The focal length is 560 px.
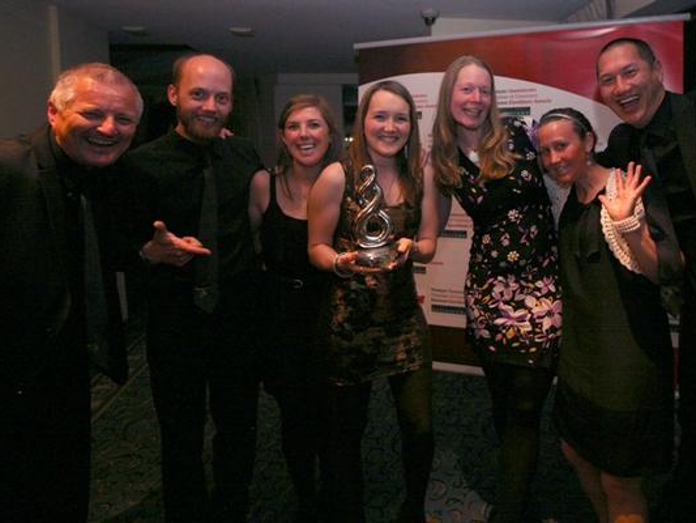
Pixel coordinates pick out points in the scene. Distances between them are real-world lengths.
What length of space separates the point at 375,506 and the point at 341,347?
3.19ft

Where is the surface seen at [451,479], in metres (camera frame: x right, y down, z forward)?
(0.50, 1.05, 2.68)

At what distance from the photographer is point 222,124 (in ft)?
6.76

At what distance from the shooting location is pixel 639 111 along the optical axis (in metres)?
2.11

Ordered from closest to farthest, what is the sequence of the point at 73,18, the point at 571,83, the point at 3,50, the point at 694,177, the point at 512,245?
the point at 694,177, the point at 512,245, the point at 571,83, the point at 3,50, the point at 73,18

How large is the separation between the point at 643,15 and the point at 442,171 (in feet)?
11.0

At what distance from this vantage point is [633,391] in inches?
65.5

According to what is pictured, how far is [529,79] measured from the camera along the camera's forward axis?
11.6 feet

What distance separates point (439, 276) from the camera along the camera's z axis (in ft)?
12.9

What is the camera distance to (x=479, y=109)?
6.59 ft

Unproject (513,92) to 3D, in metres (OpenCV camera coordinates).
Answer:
(1.07, -1.09, 3.59)

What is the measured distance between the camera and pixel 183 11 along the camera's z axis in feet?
17.2

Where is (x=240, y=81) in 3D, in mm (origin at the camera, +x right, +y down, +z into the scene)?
(-1879, -3153, 9750)

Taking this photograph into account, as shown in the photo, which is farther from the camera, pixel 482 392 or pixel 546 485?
pixel 482 392

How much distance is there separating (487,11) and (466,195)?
13.6 feet

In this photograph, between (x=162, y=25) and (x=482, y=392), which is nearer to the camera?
(x=482, y=392)

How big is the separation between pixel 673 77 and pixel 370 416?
2.70 meters

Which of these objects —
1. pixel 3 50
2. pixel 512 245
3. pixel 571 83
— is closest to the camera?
pixel 512 245

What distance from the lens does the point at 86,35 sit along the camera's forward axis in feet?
18.4

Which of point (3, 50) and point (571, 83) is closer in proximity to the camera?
point (571, 83)

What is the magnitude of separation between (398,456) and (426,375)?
44.4 inches

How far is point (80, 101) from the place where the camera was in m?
1.56

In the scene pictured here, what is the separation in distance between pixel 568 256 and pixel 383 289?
23.9 inches
